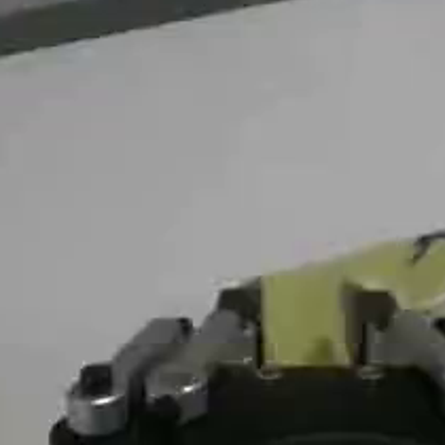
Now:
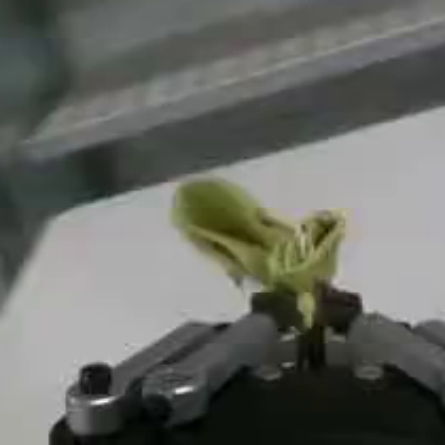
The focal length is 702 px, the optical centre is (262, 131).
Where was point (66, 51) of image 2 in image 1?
out of view
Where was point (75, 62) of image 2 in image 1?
out of view
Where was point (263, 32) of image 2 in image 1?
out of view
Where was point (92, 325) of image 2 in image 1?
out of view
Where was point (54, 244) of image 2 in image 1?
out of view
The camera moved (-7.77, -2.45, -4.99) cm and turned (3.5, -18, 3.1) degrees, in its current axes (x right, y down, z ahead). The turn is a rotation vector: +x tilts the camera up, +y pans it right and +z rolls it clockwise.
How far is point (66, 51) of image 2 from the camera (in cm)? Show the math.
In image 1: out of view, so can't triangulate
Depth by eye ≈ 142.6 cm
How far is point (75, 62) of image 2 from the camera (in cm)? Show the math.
In image 1: out of view, so can't triangulate
Depth by eye ≈ 143.3 cm
